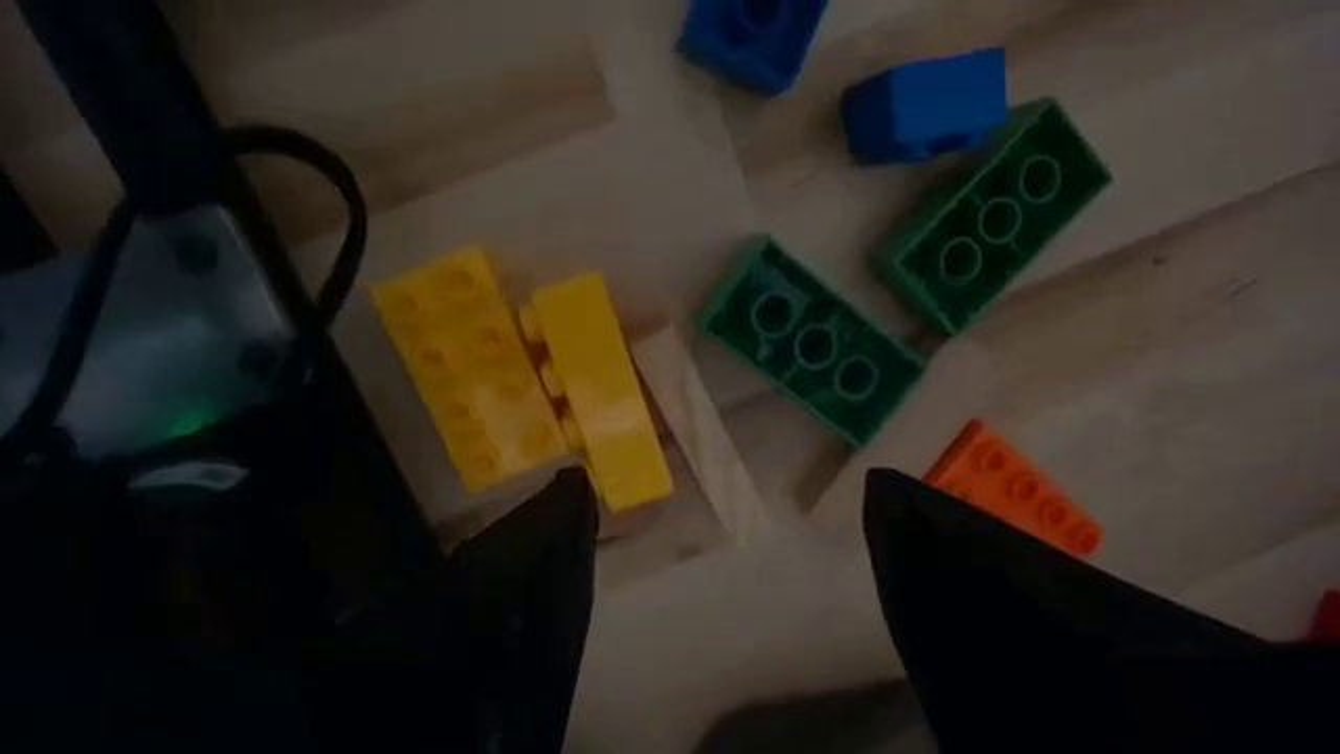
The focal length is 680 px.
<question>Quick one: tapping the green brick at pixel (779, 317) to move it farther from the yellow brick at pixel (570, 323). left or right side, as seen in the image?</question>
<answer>left</answer>
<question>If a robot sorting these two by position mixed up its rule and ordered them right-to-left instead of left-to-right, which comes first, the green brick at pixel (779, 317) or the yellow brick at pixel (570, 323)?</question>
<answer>the green brick</answer>
